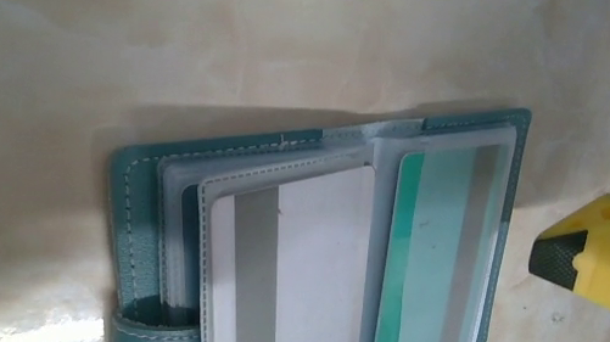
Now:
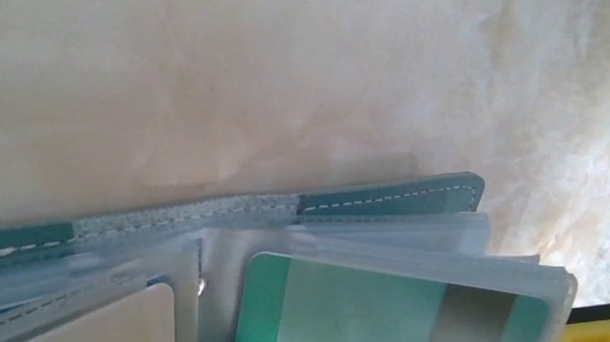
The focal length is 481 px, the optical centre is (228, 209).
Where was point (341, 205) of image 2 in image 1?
[445, 125]
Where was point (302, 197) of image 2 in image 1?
[424, 121]
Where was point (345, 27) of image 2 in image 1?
[449, 10]
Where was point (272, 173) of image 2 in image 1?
[408, 100]
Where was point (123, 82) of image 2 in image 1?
[339, 38]
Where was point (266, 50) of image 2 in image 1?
[406, 23]
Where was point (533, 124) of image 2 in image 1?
[582, 84]
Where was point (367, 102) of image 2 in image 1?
[462, 58]
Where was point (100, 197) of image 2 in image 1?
[324, 103]
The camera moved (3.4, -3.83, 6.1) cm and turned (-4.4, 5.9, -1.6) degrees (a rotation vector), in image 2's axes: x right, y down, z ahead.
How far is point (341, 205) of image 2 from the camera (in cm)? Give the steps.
Match in image 1: (445, 125)
Lens distortion: small
With the camera's turn undone = (445, 125) rotated by (4.4, -5.9, 1.6) degrees = (393, 96)
Disparity in y = 96 - 205 = -109 px
Pixels from centre = 96 - 209 = -113 px
Depth = (focal length * move down - pixels from centre * move ahead) / disparity = (481 * (-3.83) - (-113) * 6.1) / (-109) = (-1842.23 - (-689.3)) / (-109) = -1152.93 / (-109) = 10.6 cm
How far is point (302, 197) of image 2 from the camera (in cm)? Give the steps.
Match in image 1: (424, 121)
Lens distortion: small
With the camera's turn undone = (424, 121) rotated by (4.4, -5.9, 1.6) degrees = (374, 91)
Disparity in y = 91 - 197 = -106 px
Pixels from centre = 91 - 209 = -118 px
Depth = (focal length * move down - pixels from centre * move ahead) / disparity = (481 * (-3.83) - (-118) * 6.1) / (-106) = (-1842.23 - (-719.8)) / (-106) = -1122.43 / (-106) = 10.6 cm
